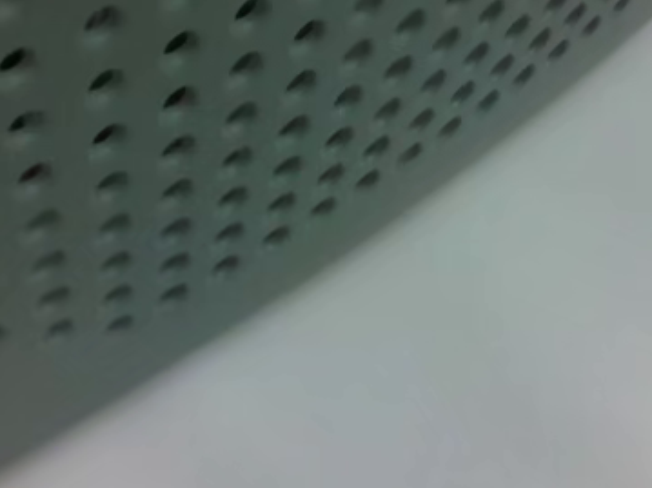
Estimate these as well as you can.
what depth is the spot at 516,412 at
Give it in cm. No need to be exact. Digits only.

22

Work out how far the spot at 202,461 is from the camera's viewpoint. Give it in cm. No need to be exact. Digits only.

21

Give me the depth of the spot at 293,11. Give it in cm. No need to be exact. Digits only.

14

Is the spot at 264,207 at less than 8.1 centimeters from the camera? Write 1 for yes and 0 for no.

0

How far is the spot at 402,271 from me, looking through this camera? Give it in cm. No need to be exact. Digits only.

24

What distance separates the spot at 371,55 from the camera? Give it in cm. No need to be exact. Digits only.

16

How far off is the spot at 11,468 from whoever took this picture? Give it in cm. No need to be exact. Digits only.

20

